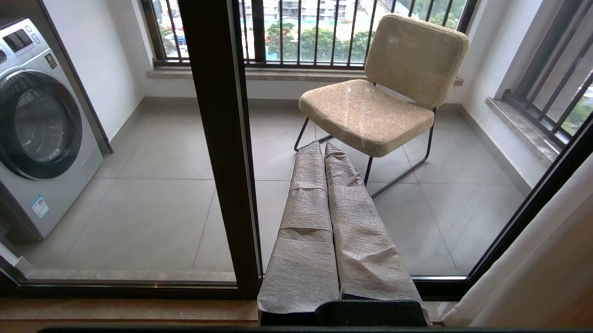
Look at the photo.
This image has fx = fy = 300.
Would you say the point at (487, 76) sits under 2.6 feet away from the camera? (Y/N)
=> N
Work out how far the point at (400, 185) is from the camera's viewpoint.
=> approximately 5.7 feet
Camera-to-point at (199, 264) range?
=> approximately 4.5 feet
What distance separates the point at (472, 20) from the point at (487, 76)?
=> approximately 1.2 feet
Please determine how far apart the point at (199, 264) and the point at (141, 100) are.
=> approximately 4.8 feet
Please report the distance between the lens and the point at (392, 225).
=> approximately 5.1 feet
How distant is the point at (392, 225) from the point at (400, 185)?
=> approximately 0.9 feet
What's the camera's distance to the point at (141, 100)?
=> approximately 7.2 feet
